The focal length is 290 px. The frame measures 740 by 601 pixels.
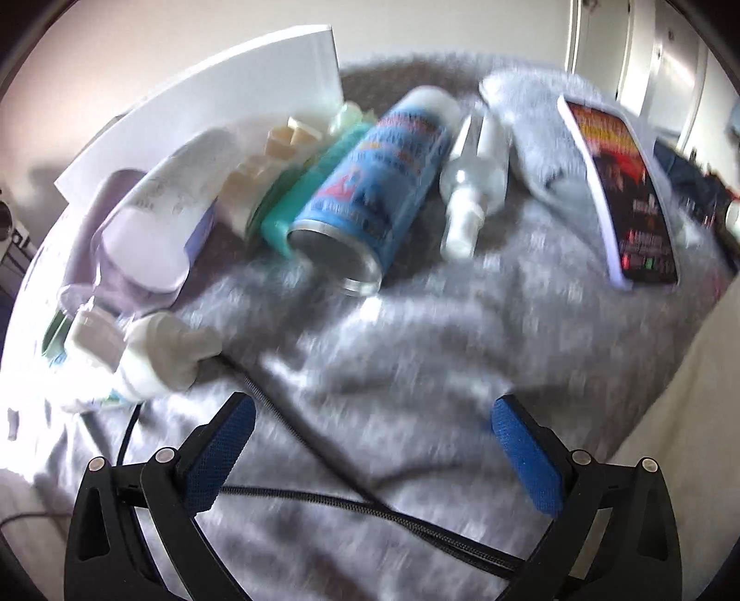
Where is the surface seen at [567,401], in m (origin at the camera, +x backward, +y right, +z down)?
(-0.134, 0.116, 0.052)

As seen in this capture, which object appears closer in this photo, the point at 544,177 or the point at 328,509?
the point at 328,509

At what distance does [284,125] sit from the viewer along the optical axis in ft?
0.699

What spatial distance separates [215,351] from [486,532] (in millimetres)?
200

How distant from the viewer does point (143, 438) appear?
15.9cm

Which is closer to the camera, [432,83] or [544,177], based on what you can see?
[544,177]

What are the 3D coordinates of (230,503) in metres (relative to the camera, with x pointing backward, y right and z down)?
(-0.137, -0.089, 0.121)

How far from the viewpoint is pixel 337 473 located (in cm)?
14.1

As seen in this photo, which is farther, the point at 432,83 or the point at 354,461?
the point at 432,83

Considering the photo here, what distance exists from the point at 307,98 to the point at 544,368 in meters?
0.280

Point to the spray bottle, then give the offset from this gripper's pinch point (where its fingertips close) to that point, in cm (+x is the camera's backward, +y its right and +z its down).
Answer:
(472, 185), offset (-4.9, 7.0, -12.6)

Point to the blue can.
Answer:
(370, 185)

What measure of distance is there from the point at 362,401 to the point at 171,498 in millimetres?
119

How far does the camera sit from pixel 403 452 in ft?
0.462

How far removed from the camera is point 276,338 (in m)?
0.182

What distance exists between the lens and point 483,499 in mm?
121

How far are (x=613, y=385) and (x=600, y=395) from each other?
1.4 cm

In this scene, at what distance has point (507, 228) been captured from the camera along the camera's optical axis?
0.195m

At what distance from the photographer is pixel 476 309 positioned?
0.558 ft
